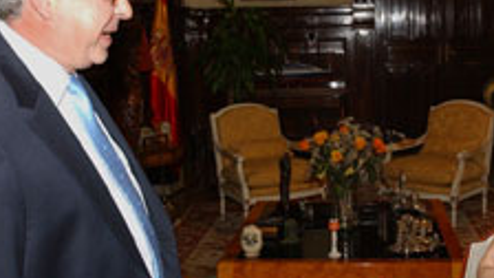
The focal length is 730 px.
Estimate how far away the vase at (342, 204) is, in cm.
478.5
